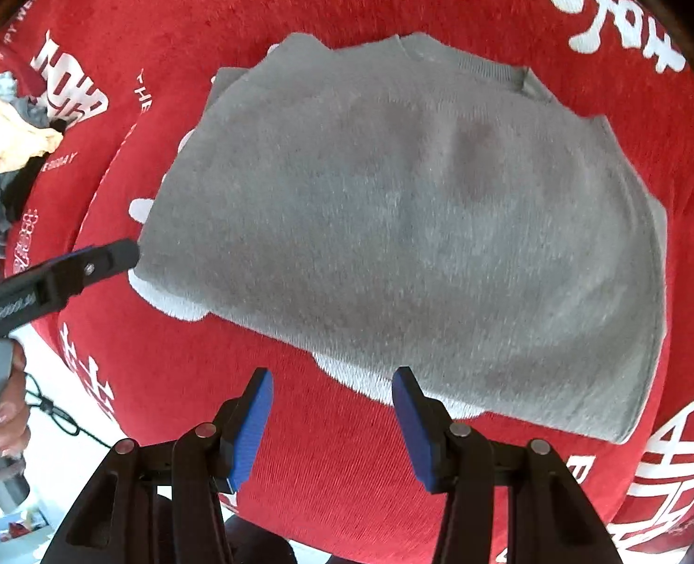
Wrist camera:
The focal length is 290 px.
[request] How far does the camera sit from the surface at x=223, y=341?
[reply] approx. 19.7cm
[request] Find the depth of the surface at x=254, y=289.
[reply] approx. 16.8cm
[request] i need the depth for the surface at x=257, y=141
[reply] approx. 19.0cm
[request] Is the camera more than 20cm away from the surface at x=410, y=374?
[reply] no
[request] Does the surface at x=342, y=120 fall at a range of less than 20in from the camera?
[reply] yes
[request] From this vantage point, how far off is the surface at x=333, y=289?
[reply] approx. 16.2cm
